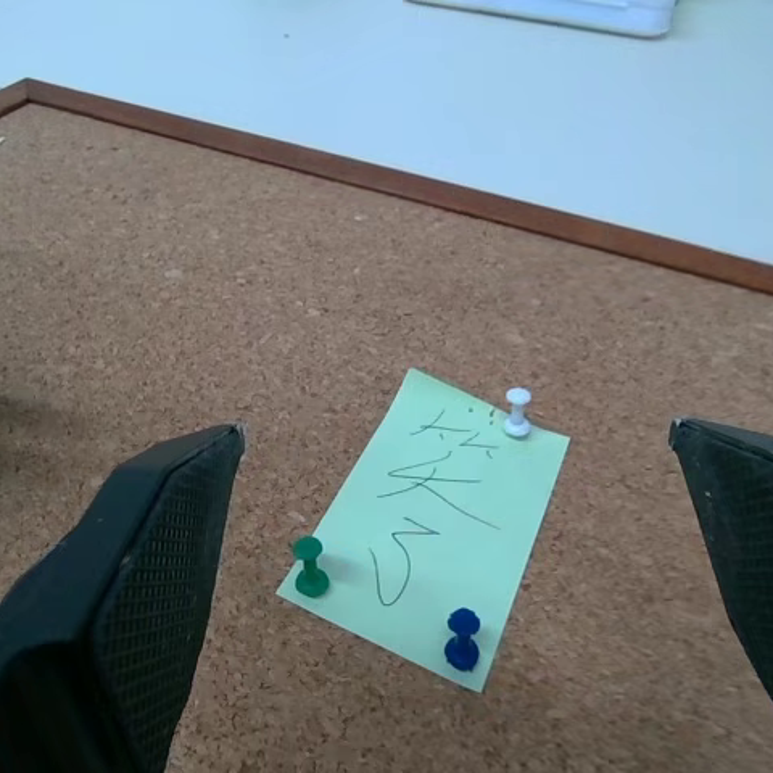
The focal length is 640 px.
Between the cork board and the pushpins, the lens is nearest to the pushpins.
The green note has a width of 4.9 cm.
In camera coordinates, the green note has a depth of 15.8 cm.
